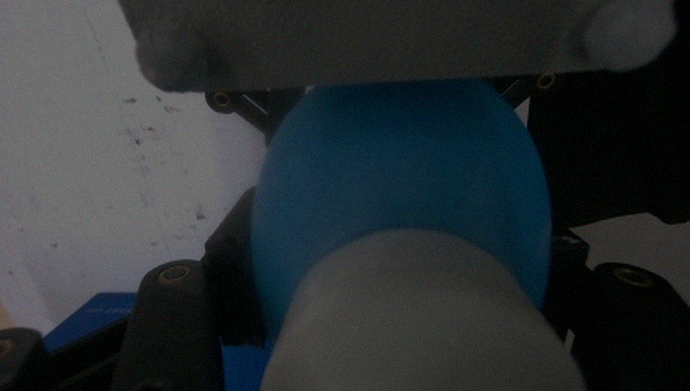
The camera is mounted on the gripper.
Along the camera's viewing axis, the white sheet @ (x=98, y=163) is 28.9 cm out.
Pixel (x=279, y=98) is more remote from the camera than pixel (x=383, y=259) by 4.5 cm.
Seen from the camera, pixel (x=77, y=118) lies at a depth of 27.5 cm.
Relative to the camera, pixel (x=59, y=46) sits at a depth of 25.4 cm.
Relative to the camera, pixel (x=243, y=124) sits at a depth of 26.4 cm.
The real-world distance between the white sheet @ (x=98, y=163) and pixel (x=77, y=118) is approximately 3.8 cm.
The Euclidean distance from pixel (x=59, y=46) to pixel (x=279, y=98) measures 24.9 cm.
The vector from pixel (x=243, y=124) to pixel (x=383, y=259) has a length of 22.5 cm.
